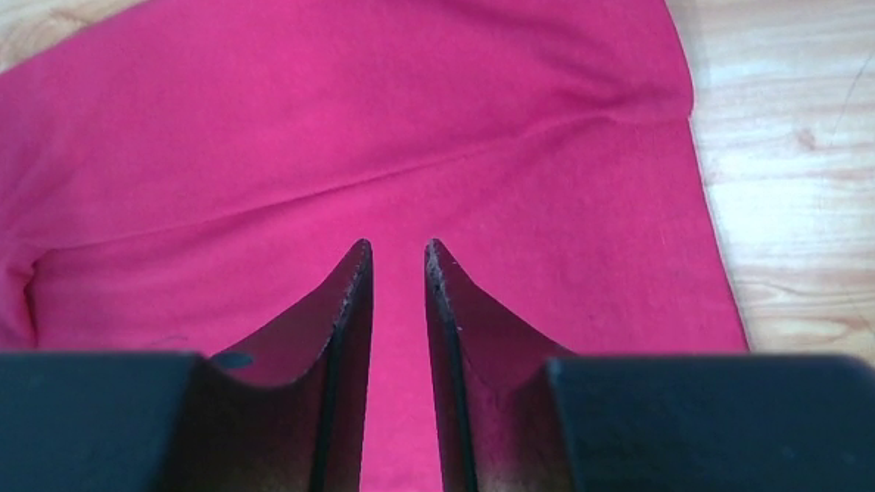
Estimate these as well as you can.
Question: The red cloth located at x=444, y=58 left of the gripper? Reply YES or NO.
Answer: NO

